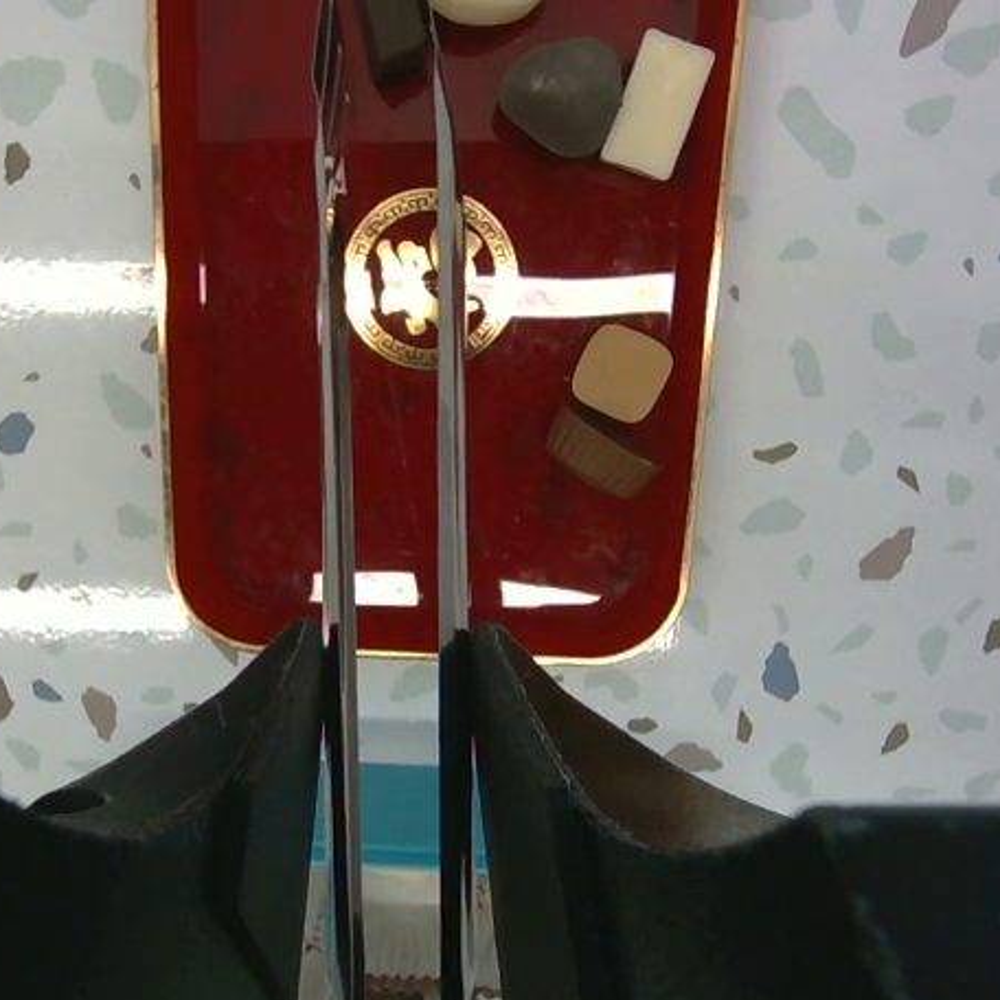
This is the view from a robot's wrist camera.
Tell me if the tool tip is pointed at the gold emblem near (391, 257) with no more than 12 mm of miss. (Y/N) N
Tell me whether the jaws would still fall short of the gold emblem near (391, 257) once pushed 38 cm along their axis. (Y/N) N
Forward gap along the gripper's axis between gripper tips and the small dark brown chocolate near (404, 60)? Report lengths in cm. 18.5 cm
